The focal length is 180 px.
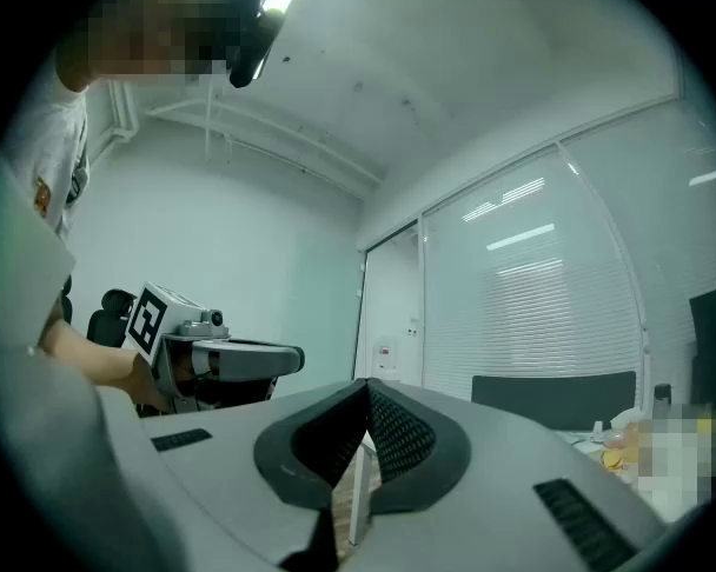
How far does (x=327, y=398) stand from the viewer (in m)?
0.078

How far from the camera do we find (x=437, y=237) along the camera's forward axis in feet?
4.509

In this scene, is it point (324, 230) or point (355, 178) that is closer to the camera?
point (324, 230)

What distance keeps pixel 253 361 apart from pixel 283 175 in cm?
272.2

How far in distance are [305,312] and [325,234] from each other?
1.008m

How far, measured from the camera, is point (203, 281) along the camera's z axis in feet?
4.713

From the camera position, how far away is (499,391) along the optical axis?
65.4 centimetres

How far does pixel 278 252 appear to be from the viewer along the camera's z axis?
1871mm

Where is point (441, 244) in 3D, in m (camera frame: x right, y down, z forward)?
(0.665, -0.340, 1.329)

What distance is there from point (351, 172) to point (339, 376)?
2.807 m

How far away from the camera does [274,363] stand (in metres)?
0.129

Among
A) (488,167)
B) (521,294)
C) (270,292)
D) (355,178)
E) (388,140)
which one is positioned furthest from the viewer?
(355,178)

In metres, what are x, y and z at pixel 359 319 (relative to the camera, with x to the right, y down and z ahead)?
(0.020, 0.401, 2.093)

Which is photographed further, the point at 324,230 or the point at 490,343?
the point at 324,230

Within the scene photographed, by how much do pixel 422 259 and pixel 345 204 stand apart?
1629 mm

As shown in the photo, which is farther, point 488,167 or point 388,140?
point 388,140

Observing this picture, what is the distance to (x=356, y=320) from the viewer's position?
6.782ft

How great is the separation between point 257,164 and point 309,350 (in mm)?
2481

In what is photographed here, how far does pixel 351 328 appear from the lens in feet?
6.616

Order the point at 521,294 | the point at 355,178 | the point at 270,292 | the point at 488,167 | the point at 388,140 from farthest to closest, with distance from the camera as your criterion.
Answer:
1. the point at 355,178
2. the point at 388,140
3. the point at 270,292
4. the point at 488,167
5. the point at 521,294

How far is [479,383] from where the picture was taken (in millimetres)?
756

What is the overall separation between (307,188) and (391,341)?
2.429m

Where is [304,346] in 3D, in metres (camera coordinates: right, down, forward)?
(-0.555, 0.621, 1.740)
